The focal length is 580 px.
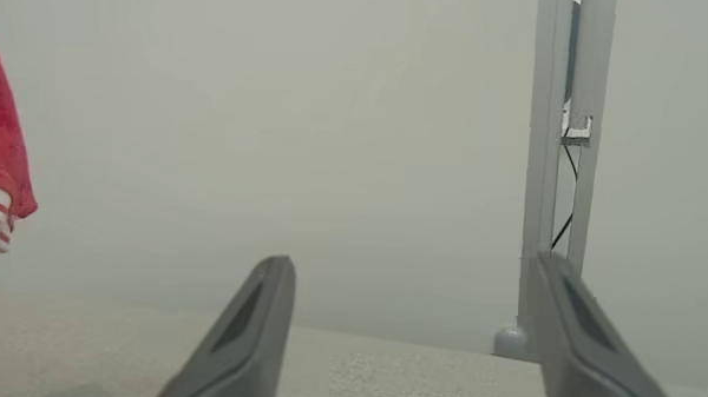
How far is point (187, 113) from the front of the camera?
29.10 inches

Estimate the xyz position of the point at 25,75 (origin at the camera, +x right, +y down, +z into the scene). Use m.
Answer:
(-0.423, -0.158, 0.792)

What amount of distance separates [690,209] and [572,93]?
0.577 feet

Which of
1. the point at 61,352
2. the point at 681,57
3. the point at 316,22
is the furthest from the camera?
the point at 316,22

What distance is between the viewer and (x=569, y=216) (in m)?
0.64

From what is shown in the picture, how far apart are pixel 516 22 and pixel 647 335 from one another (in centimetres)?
38.4

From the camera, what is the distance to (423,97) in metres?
0.65

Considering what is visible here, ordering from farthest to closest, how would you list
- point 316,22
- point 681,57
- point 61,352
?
point 316,22 → point 681,57 → point 61,352

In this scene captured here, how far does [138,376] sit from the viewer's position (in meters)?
0.40

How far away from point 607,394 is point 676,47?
590mm

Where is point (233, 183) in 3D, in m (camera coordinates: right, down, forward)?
(-0.151, -0.018, 0.746)

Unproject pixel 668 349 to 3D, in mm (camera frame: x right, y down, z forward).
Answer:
(363, 175, 638)

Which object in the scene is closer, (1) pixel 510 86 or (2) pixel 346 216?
(1) pixel 510 86

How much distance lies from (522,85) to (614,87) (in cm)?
9.4

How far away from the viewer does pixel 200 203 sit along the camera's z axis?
0.77 meters

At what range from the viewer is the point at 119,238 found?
82.3 cm

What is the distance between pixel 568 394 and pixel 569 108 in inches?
22.93

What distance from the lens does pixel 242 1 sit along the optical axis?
0.68 meters

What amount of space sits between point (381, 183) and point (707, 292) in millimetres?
384

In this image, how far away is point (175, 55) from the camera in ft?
2.37

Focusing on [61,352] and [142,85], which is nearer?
[61,352]

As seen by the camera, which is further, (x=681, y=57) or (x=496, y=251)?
(x=496, y=251)

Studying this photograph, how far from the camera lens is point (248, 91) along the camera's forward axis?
0.71 m
